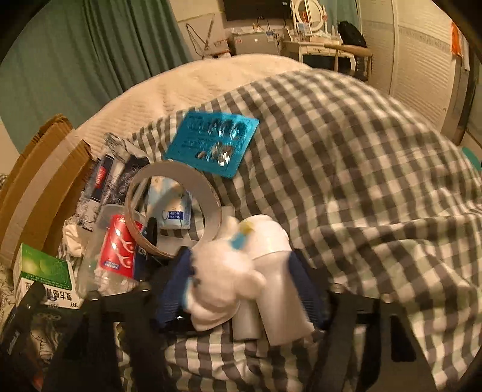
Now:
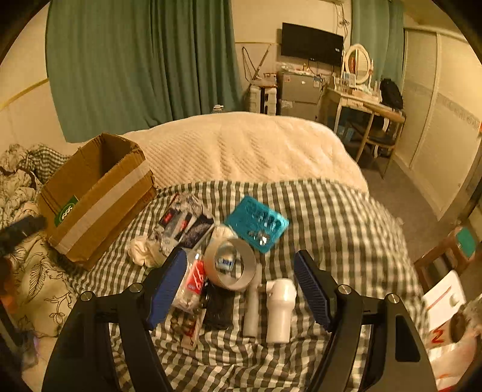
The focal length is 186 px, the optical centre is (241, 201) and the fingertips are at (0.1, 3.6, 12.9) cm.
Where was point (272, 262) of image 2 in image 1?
[249, 193]
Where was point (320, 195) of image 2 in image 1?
[296, 78]
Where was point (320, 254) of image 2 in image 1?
[330, 150]
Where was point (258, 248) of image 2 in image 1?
[220, 173]
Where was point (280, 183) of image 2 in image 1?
[236, 89]
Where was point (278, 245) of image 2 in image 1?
[252, 161]
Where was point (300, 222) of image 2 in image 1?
[276, 112]
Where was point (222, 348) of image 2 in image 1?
[197, 373]
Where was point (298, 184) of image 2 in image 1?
[261, 81]
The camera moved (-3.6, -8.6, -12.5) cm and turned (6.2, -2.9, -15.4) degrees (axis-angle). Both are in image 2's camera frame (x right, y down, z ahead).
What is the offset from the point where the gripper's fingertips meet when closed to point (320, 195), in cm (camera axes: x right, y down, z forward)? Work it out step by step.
Match in image 1: (296, 78)
Lens distortion: too large to triangulate
Depth by eye ≈ 30.4 cm
Right of the camera ≈ 13.9 cm
Down from the camera ≈ -1.0 cm
Offset = (right, down, depth) − fingertips = (13.9, -1.0, 30.4) − (0.1, 3.6, 12.9) = (13.8, -4.6, 17.5) cm
Would closing now pinch that exact spot? no
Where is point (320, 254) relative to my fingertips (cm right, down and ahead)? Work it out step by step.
Match in image 1: (330, 150)
Lens distortion: too large to triangulate
Depth by eye ≈ 25.5 cm
Right of the camera ≈ 12.0 cm
Down from the camera ≈ 8.0 cm
Offset = (right, down, depth) − fingertips = (12.0, 8.0, 25.5) − (0.1, 3.6, 12.9) = (11.9, 4.4, 12.6) cm
Would closing now pinch that exact spot? no
